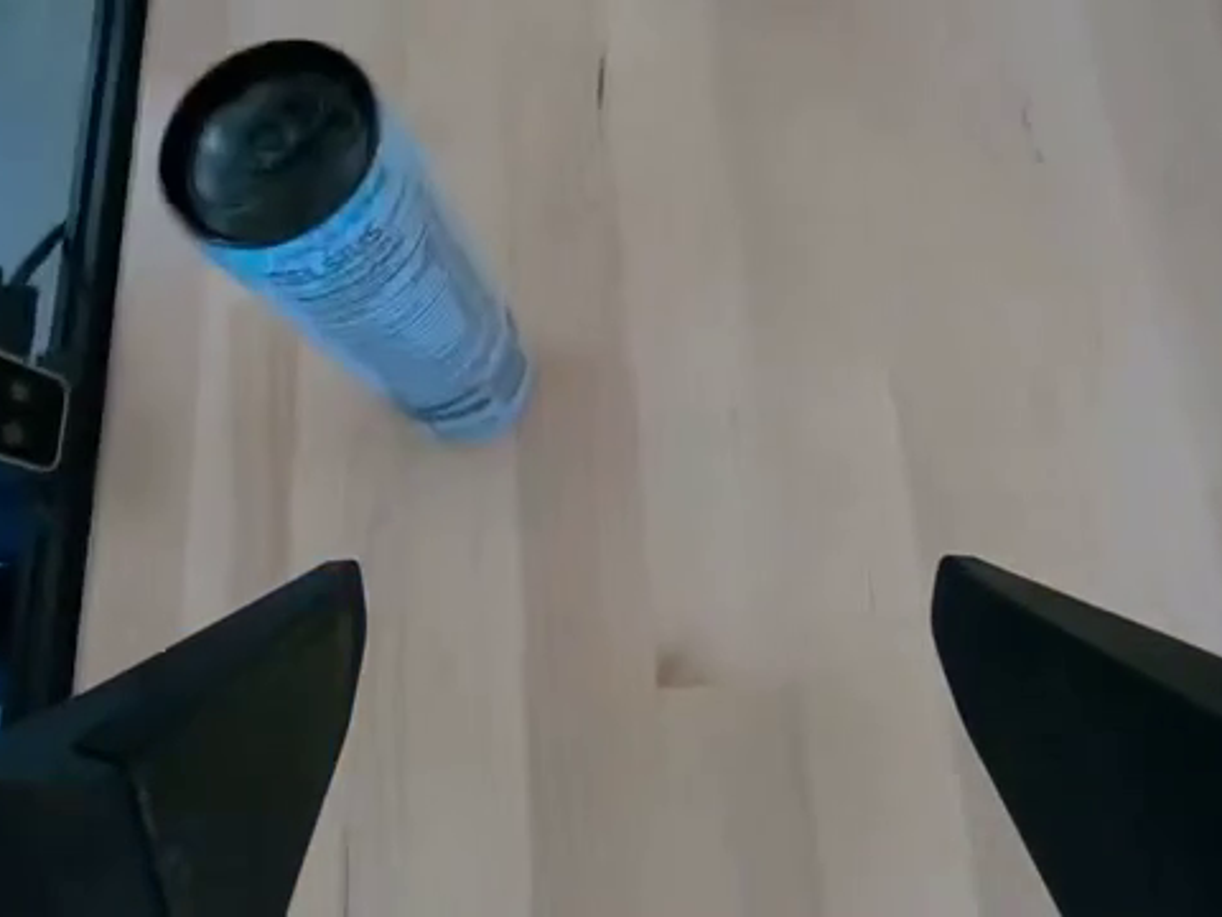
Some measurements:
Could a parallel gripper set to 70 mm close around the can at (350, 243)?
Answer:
Yep.
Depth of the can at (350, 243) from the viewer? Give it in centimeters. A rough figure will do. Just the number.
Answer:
18
